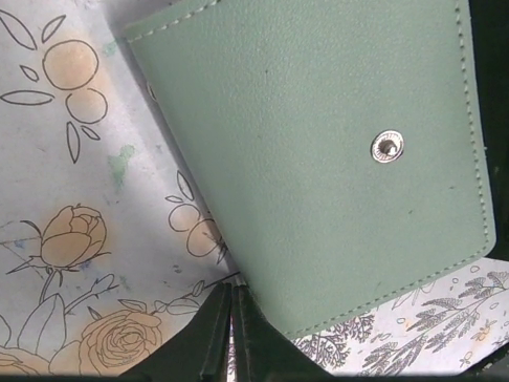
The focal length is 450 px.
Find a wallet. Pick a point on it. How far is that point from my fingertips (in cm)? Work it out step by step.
Where the fingertips would meet: at (232, 292), depth ≈ 14.9 cm
Wallet: at (309, 72), depth ≈ 10.4 cm
Forward = object depth − fingertip depth = 10.4 − 14.9 = -4.5 cm
Right of the fingertips ≈ 1.8 cm
Down from the fingertips ≈ -5.6 cm
Straight-line distance = √(forward² + right² + down²) = √((-4.5)² + 1.8² + (-5.6)²) = 7.4 cm
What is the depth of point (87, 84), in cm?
10.9
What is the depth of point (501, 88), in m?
0.119
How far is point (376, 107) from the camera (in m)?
0.111
